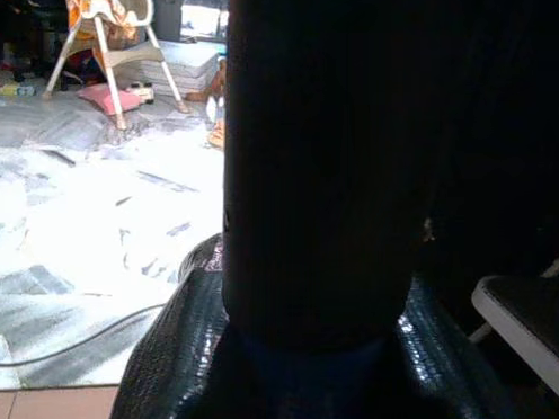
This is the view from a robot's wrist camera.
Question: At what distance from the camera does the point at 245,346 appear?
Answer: 0.062 metres

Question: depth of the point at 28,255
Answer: 1.360 metres

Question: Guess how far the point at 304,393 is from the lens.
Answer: 0.063 metres

